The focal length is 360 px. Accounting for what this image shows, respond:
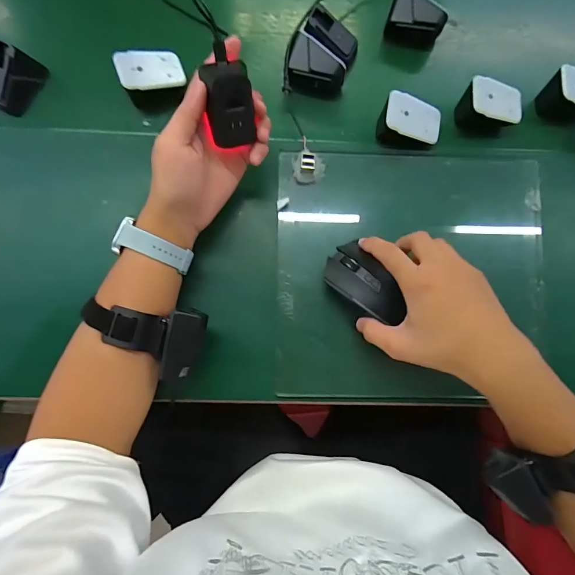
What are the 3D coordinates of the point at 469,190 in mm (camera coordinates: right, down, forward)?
(210, -111, 423)

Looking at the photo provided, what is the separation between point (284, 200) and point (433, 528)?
361 millimetres

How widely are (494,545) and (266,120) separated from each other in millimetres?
430

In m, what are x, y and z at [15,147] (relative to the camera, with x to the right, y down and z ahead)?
(-0.428, -0.219, 0.591)

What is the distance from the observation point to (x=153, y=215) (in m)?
0.339

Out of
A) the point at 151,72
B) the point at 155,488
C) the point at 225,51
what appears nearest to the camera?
the point at 225,51

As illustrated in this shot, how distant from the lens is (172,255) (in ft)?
1.162

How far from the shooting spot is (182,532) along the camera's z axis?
1.033 ft

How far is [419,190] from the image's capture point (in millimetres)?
436

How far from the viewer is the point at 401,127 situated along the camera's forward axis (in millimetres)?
405

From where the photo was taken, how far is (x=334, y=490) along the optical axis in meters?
0.390

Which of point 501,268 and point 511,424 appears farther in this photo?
point 501,268

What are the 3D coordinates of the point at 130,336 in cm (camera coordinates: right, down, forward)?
(-14.0, 4.4, 32.7)

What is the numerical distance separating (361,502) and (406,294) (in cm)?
22.8

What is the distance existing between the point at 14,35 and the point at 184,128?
3.033 ft

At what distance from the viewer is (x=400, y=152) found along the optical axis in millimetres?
434

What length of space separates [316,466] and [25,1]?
1.110m

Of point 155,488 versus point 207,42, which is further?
point 207,42

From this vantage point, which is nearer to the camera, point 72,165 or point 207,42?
point 72,165

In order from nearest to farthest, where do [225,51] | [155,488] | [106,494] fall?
1. [106,494]
2. [225,51]
3. [155,488]

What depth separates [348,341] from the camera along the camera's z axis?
1.302 feet

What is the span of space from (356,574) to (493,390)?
0.622 ft

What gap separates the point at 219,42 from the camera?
31.9cm
